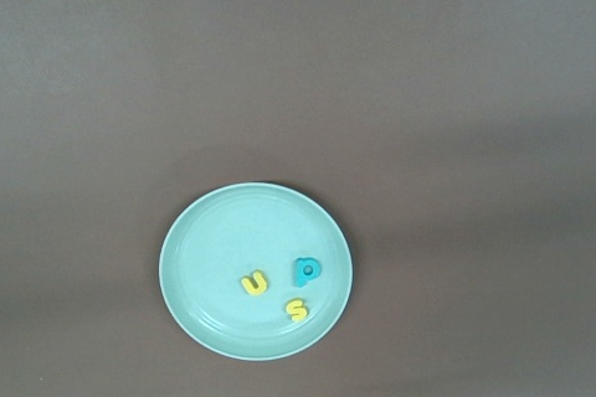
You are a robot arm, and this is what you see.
width across the blue plate	19.7 cm.
